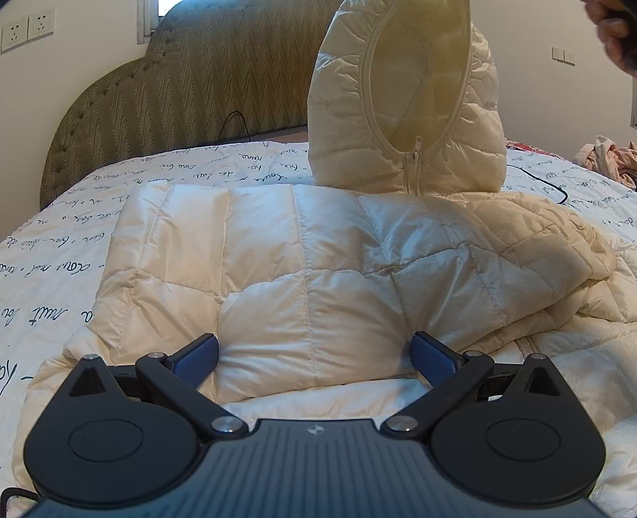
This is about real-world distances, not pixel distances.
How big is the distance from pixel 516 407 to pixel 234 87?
1.125m

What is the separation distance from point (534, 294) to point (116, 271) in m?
0.238

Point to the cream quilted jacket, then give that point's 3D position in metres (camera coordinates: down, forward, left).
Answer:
(303,271), at (0.004, 0.159, 0.006)

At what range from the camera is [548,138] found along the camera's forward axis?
1.381m

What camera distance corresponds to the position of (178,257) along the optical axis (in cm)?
16.0

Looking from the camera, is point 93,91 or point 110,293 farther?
point 93,91

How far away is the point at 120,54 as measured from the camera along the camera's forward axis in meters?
0.575

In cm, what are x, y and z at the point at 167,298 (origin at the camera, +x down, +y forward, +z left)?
(1.8, 14.2, 7.7)

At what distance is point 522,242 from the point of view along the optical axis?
0.155 metres

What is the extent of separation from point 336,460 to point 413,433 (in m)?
0.019

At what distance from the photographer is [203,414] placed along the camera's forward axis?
6.1cm

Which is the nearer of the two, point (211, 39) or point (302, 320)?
point (302, 320)

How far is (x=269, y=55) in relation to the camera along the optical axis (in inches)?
37.23

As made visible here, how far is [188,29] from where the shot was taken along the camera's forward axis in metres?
0.666

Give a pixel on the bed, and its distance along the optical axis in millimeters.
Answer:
(60, 247), 252 millimeters

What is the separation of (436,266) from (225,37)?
106.5 cm

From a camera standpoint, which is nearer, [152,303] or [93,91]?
[152,303]

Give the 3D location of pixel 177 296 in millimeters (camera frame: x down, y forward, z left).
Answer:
(17, 145, 72)

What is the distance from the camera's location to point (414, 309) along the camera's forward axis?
0.148 metres
